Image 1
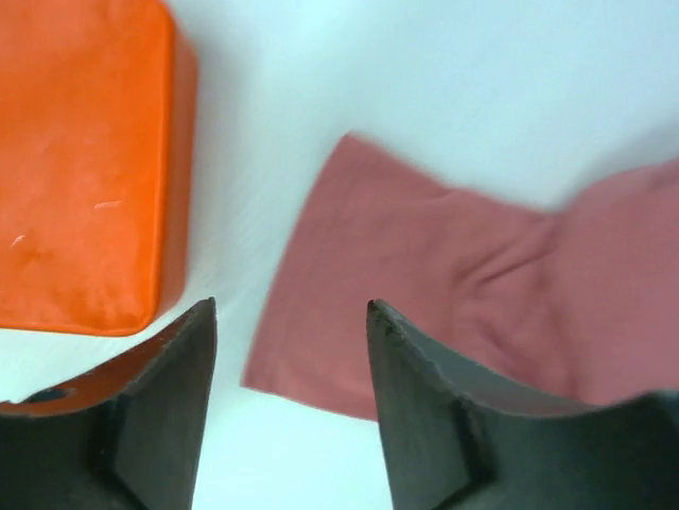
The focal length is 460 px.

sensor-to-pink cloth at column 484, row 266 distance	0.297 meters
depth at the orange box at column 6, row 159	0.225 meters
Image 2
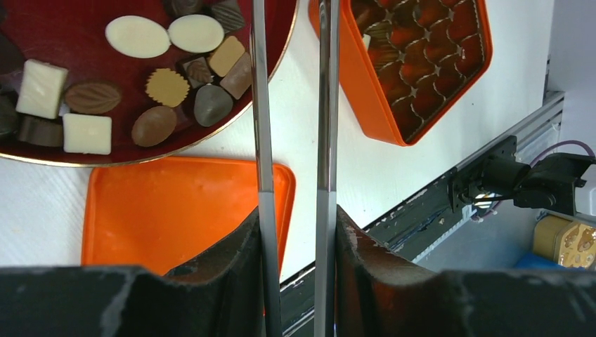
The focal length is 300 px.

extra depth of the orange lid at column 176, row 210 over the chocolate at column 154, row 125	0.043 meters
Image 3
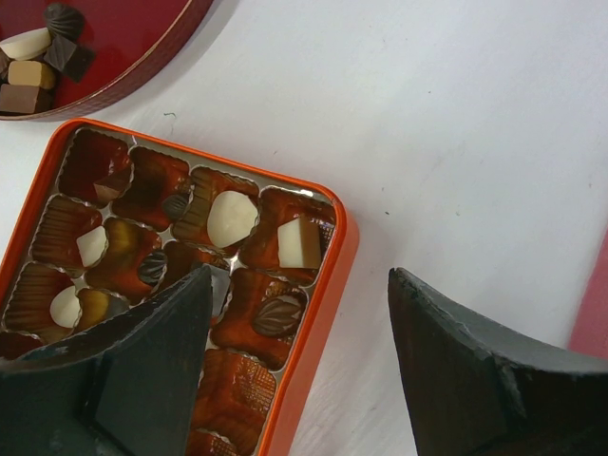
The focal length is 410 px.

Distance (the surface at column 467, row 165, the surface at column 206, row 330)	0.174 meters
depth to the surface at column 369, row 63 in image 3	0.258 meters
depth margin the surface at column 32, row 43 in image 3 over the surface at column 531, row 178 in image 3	0.075 meters
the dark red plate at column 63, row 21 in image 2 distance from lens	0.202 meters
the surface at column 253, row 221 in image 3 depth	0.234 meters
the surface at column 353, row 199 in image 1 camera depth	0.300 meters
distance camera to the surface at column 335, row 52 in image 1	0.298 meters
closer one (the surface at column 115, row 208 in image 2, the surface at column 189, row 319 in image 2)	the surface at column 189, row 319 in image 2
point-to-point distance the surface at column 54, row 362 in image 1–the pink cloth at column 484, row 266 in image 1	0.292 meters
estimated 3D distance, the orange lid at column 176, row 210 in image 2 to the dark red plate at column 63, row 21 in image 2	0.162 meters
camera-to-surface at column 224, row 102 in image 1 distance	0.293 meters
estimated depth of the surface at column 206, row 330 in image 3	0.137 meters
